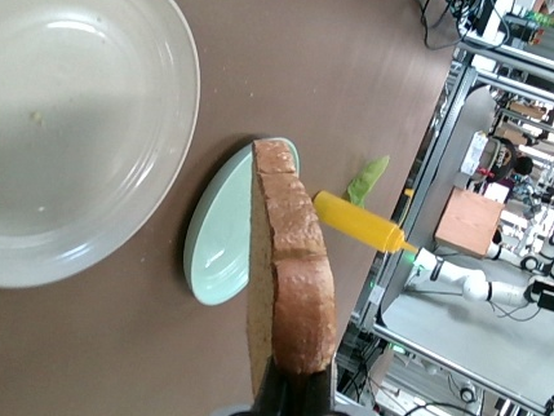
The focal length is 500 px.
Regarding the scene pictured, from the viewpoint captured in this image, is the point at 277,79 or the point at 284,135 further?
the point at 284,135

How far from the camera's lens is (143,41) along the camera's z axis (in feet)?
1.09

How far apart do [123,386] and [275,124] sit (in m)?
0.32

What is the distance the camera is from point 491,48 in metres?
1.32

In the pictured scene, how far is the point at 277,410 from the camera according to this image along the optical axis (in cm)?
12.9

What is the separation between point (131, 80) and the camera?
346 millimetres

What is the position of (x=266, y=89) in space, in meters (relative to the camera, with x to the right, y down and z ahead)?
(-0.010, -0.124, 0.526)

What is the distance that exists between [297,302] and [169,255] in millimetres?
373

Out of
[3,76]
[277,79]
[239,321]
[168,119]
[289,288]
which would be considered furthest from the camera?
[239,321]

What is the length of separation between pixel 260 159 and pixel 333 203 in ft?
1.99

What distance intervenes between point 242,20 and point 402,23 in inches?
18.97

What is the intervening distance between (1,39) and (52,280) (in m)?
0.15

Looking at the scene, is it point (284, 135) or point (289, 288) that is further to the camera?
point (284, 135)

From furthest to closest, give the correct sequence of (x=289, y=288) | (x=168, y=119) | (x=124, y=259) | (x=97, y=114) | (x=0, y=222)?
(x=124, y=259), (x=168, y=119), (x=97, y=114), (x=0, y=222), (x=289, y=288)

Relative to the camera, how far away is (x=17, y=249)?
32.3cm

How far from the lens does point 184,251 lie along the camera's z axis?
0.52 m

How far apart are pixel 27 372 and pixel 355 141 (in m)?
0.62

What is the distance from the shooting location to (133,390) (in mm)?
544

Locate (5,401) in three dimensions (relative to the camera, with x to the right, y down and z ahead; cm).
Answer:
(-19.5, 14.0, 38.8)

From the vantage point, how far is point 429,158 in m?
1.98

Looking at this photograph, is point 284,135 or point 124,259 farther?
point 284,135

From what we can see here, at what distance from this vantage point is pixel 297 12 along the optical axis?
0.51 meters

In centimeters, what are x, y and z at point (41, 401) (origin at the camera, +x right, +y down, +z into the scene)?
(-18.6, 15.4, 42.3)
